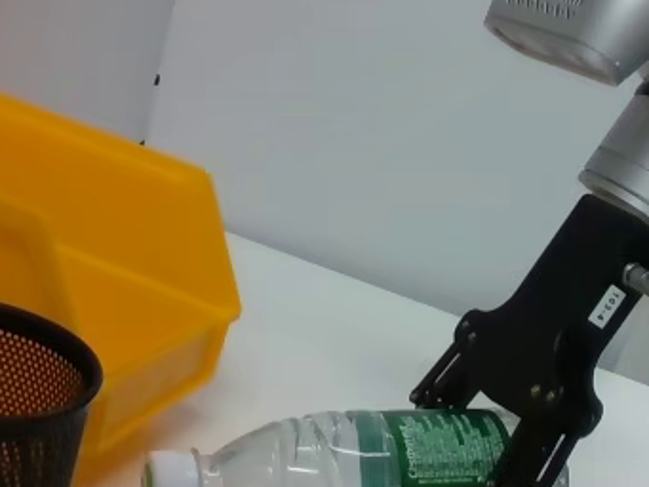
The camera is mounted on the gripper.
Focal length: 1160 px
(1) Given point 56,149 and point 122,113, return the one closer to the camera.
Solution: point 56,149
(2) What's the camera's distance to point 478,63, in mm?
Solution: 853 millimeters
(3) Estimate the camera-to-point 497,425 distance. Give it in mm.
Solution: 490 millimeters
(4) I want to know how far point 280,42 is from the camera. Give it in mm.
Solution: 886 millimeters
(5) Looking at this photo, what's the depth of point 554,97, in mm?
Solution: 845 millimeters
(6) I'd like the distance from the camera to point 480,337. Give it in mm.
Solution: 489 millimeters
